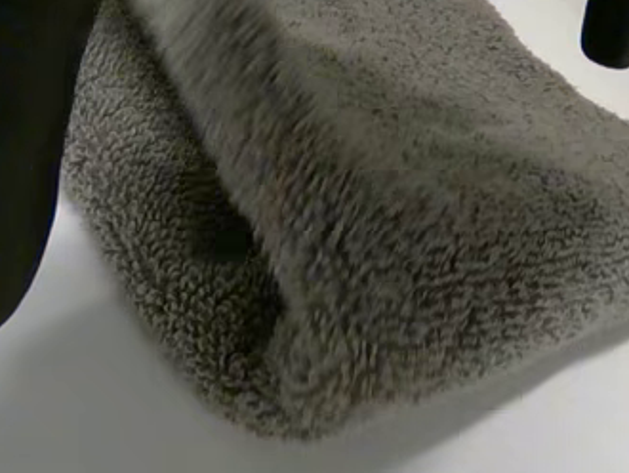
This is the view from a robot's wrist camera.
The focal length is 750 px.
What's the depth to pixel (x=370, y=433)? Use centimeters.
17.2 cm

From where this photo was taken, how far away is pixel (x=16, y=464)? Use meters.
0.134 m

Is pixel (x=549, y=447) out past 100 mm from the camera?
yep

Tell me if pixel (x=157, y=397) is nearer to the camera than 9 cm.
nope

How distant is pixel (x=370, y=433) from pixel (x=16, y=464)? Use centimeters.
7.5 cm

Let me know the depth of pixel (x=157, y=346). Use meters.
0.161 m

